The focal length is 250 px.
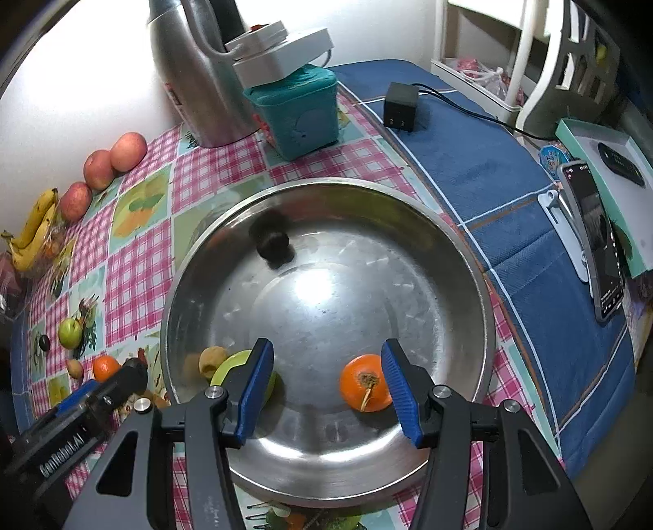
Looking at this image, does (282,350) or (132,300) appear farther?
(132,300)

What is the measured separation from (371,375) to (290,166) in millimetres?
214

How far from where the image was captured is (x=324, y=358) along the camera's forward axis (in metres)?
0.170

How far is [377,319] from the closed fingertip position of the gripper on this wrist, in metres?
0.059

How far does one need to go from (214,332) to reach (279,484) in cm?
12.6

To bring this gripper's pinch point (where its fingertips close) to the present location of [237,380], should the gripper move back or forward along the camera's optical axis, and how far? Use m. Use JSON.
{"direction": "back", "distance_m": 0.046}

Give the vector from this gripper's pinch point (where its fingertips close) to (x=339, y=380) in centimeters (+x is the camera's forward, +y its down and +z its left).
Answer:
(1.9, 2.6, -0.8)

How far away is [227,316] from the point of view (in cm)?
19.0

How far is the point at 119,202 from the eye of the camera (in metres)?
0.274

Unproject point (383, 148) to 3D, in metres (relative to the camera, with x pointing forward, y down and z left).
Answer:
(0.238, -0.142, -0.062)

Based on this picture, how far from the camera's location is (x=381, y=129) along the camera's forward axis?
251 millimetres

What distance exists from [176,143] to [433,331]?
17.05 inches

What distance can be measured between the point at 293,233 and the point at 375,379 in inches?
5.23

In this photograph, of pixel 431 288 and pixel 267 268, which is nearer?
pixel 431 288

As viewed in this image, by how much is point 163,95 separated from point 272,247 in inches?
15.49

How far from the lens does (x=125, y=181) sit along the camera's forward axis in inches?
11.65

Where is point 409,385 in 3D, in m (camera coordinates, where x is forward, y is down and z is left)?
(0.080, 0.038, -0.030)

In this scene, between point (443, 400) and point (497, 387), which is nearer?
point (443, 400)

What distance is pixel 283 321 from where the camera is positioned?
0.185 meters

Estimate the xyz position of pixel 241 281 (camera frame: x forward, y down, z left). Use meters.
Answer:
(0.199, 0.001, 0.070)

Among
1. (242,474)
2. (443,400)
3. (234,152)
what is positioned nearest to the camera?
(443,400)

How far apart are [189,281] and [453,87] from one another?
1.569 feet

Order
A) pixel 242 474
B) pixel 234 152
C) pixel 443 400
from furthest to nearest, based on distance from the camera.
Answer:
pixel 234 152
pixel 242 474
pixel 443 400

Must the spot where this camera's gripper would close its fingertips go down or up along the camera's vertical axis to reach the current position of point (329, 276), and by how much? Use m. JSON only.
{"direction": "up", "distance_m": 0.039}

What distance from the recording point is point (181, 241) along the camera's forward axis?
0.225 meters

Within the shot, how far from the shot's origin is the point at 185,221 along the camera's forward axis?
0.234 m

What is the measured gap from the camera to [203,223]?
22.9cm
